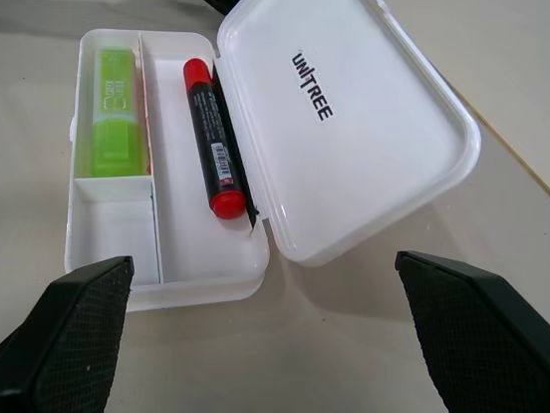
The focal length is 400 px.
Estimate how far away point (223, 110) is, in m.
0.22
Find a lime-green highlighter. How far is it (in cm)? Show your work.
Position in the image: (118, 137)
Edge pixels: (93, 113), (137, 113)
Span in pixels = 137 - 93 = 44 px
Actual span ~ 2.3 cm
Distance from the camera = focal length * actual span / span in pixels = 400 * 2.3 / 44 = 20.9 cm
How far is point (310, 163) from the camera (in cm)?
17.3
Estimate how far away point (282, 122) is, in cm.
19.4
